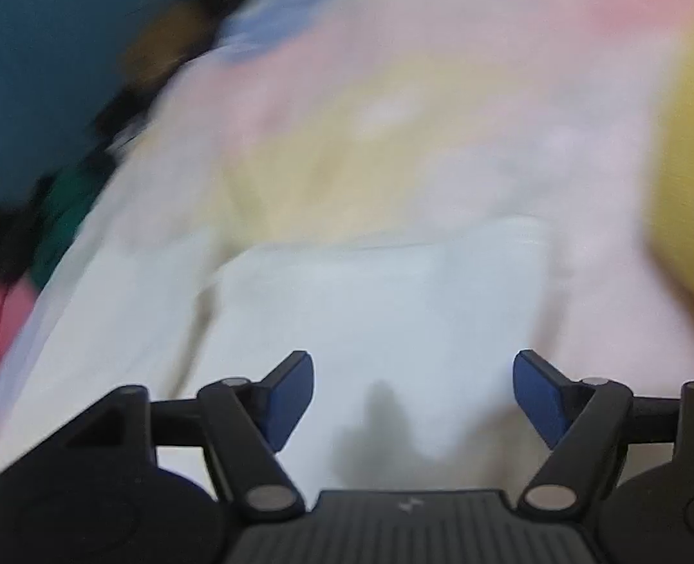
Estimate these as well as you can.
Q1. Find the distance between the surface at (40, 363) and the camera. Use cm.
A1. 45.3

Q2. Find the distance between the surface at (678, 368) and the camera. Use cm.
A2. 15.3

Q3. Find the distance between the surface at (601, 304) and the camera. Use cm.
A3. 18.9

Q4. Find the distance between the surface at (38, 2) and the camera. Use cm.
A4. 120.7

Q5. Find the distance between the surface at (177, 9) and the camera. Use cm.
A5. 128.7

